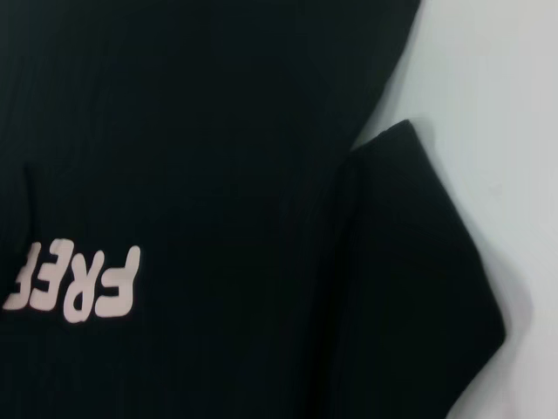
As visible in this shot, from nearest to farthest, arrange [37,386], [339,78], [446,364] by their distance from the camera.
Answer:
1. [446,364]
2. [339,78]
3. [37,386]

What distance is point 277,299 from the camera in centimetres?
27.3

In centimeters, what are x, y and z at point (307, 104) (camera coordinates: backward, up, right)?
(-30.5, 6.1, 1.3)

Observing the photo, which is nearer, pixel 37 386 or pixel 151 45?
pixel 37 386

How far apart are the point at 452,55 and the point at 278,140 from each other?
0.341 ft

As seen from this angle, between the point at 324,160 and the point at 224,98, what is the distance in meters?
0.099

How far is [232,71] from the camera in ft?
1.150

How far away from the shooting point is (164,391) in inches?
11.69

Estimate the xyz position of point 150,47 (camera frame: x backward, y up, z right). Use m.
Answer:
(-0.413, 0.127, -0.104)

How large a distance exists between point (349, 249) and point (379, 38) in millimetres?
119

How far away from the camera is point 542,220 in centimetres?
21.6

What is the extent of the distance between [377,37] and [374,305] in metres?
0.148

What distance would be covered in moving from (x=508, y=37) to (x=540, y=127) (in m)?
0.051

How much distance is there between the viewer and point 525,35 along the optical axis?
0.245 m

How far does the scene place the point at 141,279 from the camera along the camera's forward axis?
336 mm

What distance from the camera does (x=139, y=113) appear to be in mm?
394

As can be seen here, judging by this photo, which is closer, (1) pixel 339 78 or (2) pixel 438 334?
(2) pixel 438 334

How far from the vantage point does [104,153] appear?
0.404 m

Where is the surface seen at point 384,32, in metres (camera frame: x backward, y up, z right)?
(-0.290, 0.097, 0.055)

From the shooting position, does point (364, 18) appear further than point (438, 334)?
Yes

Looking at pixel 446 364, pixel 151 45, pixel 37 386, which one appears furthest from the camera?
pixel 151 45

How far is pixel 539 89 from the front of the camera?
23.4cm

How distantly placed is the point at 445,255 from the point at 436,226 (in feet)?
0.046
